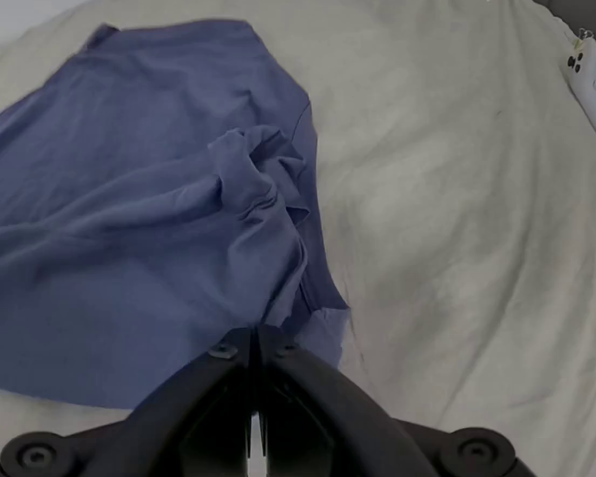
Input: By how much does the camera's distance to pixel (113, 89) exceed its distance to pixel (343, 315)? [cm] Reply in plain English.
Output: The gap is 7.9 cm.
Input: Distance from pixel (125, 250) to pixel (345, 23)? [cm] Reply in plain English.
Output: Somewhere around 31.6 cm.
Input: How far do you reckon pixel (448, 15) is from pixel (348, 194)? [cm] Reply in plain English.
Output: Straight line: 30.2 cm.
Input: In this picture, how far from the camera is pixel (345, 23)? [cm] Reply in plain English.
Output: That's 28.3 cm.
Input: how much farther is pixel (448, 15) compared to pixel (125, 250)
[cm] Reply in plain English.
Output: Looks like 11.6 cm.
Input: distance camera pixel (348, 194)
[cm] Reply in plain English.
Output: Roughly 19.2 cm.
